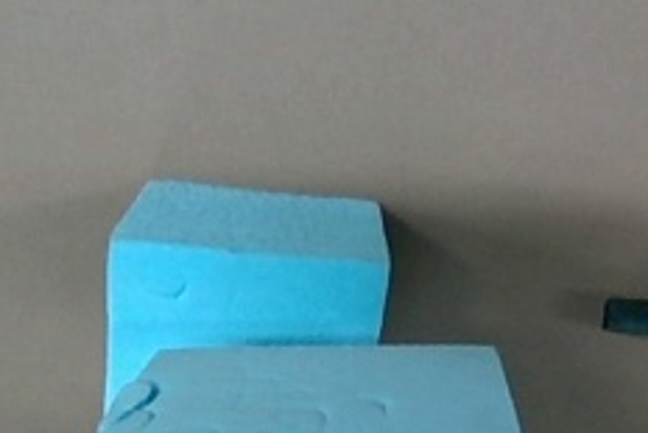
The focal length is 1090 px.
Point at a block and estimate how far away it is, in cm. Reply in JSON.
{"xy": [213, 263], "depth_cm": 22.3}
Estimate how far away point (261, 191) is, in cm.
27.6
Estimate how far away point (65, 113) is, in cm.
27.0
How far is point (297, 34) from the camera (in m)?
0.269
